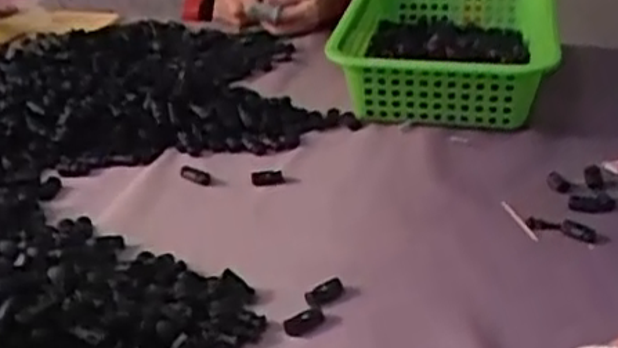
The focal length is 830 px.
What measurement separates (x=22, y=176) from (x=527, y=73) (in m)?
0.47

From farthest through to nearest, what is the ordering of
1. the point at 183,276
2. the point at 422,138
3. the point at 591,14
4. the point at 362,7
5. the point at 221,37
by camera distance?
1. the point at 591,14
2. the point at 221,37
3. the point at 362,7
4. the point at 422,138
5. the point at 183,276

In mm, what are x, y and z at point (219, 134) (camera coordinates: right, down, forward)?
(-86, -38, 798)

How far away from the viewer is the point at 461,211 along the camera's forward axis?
68.0cm

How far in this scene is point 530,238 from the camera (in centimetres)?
65.0

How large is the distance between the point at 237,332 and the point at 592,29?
1.10m

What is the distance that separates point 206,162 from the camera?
76.7 cm

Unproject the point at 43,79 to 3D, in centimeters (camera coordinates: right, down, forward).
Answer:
(-26.9, -9.6, 84.5)

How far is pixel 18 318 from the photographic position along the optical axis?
19.64 inches

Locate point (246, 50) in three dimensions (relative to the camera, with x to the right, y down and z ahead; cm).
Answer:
(-7.7, -15.2, 102.3)

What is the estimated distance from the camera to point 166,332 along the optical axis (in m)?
0.53

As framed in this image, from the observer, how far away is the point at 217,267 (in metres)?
0.61

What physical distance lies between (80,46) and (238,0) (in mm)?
257

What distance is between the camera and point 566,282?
62.1cm

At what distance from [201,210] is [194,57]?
0.35m

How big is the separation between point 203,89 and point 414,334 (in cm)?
41.0

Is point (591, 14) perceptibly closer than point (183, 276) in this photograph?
No

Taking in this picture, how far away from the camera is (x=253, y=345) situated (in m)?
0.55

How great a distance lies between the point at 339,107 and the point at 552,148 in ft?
0.75

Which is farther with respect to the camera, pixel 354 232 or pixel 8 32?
pixel 8 32

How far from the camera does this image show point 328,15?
1.13 meters

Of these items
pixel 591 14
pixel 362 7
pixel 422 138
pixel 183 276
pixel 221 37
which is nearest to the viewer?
pixel 183 276
